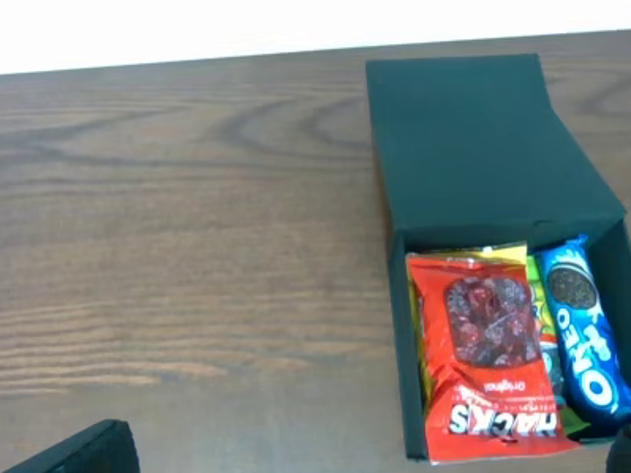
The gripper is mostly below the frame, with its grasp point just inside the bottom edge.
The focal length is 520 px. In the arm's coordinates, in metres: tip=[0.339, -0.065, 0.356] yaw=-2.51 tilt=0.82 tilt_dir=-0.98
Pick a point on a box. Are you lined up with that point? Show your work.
Box: pixel (492, 181)
Where the gripper would land if lowered straight down: (343, 461)
Offset right in the picture ≈ 0.126 m
Offset up in the picture ≈ 0.236 m
Picture right, in the arm's axes = (cos(yaw), sin(yaw)) = (cos(-2.51), sin(-2.51)) = (-0.807, -0.590)
Picture up, in the arm's axes = (-sin(yaw), cos(yaw)) = (0.590, -0.807)
Move = offset right * picture right + offset up * picture up = 0.126 * (-0.807, -0.590) + 0.236 * (0.590, -0.807) = (0.038, -0.265) m
Target = tip + move = (0.339, -0.065) + (0.038, -0.265) = (0.377, -0.330) m
Distance to move = sqrt(0.038^2 + (-0.265)^2) = 0.268 m
Lined up (within 0.02 m)? 0.268 >= 0.02, so no
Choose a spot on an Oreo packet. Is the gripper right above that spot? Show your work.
Oreo packet: pixel (601, 399)
Where the gripper would land if lowered straight down: (343, 461)
Offset right in the picture ≈ 0.211 m
Offset up in the picture ≈ 0.049 m
Picture right, in the arm's axes = (cos(yaw), sin(yaw)) = (cos(-2.51), sin(-2.51)) = (-0.807, -0.590)
Picture up, in the arm's axes = (-sin(yaw), cos(yaw)) = (0.590, -0.807)
Move = offset right * picture right + offset up * picture up = 0.211 * (-0.807, -0.590) + 0.049 * (0.590, -0.807) = (-0.141, -0.164) m
Target = tip + move = (0.339, -0.065) + (-0.141, -0.164) = (0.198, -0.229) m
Distance to move = sqrt((-0.141)^2 + (-0.164)^2) = 0.216 m
Lined up (within 0.02 m)? 0.216 >= 0.02, so no
